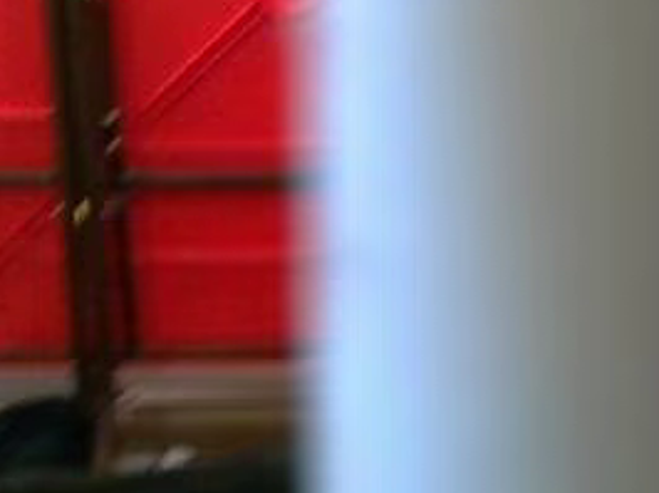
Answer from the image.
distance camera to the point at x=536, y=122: 8 cm.
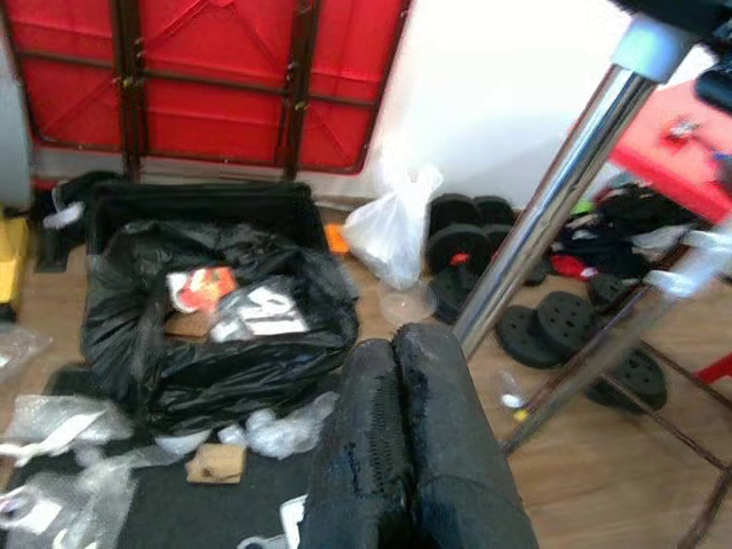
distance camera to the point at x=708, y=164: 69 cm.
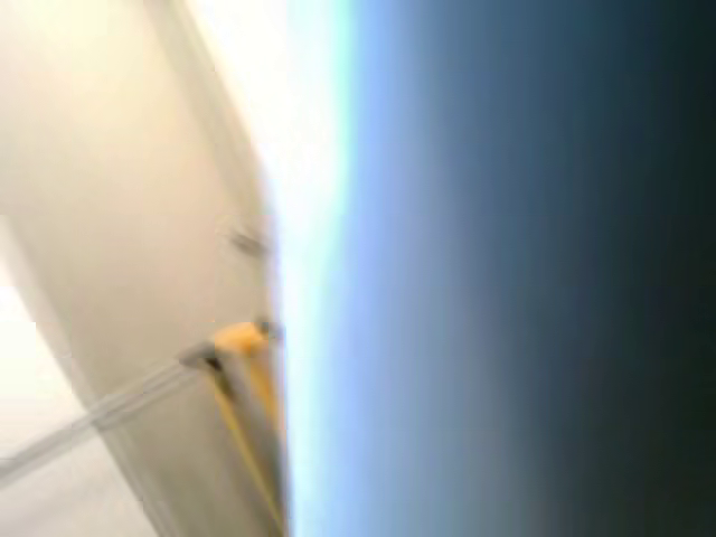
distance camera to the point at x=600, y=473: 6 cm.
